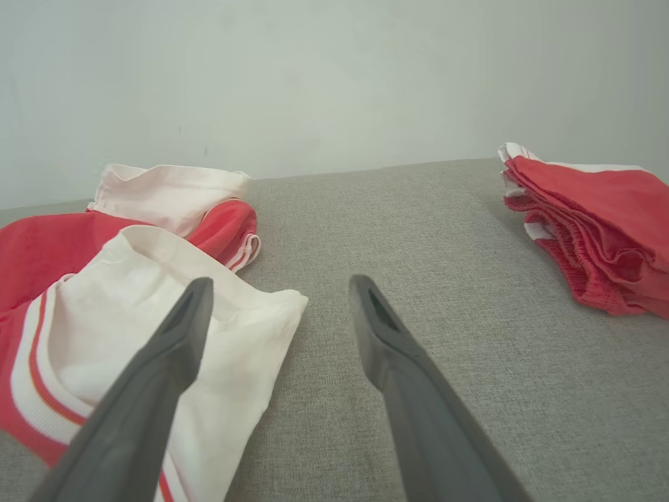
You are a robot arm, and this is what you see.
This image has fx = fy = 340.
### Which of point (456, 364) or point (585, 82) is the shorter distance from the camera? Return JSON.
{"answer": "point (456, 364)"}

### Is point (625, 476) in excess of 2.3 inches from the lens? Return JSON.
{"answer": true}

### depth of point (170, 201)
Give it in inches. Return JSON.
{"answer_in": 10.5}

